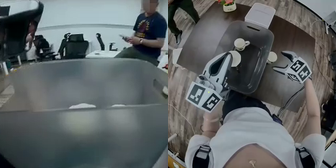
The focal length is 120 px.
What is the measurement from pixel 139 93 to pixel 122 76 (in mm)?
82

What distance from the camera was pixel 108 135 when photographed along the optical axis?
0.501 feet

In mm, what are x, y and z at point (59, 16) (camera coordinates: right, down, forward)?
(-1131, -2903, 5087)

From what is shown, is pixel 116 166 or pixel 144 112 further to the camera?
pixel 116 166

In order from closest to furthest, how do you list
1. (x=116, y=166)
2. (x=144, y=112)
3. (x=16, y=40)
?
(x=144, y=112) < (x=116, y=166) < (x=16, y=40)

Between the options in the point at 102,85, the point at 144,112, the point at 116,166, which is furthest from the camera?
the point at 102,85

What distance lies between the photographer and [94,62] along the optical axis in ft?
1.154

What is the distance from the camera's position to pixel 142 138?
15.2 cm

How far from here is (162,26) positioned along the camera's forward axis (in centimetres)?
116.7

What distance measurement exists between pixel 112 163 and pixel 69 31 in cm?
565.1

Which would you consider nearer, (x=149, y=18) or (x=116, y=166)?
(x=116, y=166)

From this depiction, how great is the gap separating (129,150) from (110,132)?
2.29 inches

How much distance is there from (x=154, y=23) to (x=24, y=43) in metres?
1.452

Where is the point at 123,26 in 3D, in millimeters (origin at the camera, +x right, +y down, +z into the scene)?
(1535, -2489, 4791)

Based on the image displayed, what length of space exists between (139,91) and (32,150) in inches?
12.98

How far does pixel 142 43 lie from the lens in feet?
4.305

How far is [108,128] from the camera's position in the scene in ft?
0.483

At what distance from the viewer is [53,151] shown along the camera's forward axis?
0.583 ft

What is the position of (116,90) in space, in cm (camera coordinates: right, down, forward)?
(10.2, 1.9, 36.5)

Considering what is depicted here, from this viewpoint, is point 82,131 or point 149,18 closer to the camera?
point 82,131

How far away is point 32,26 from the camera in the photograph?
0.855 feet

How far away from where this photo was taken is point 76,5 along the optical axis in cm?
483.5

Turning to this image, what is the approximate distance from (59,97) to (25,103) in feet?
0.347
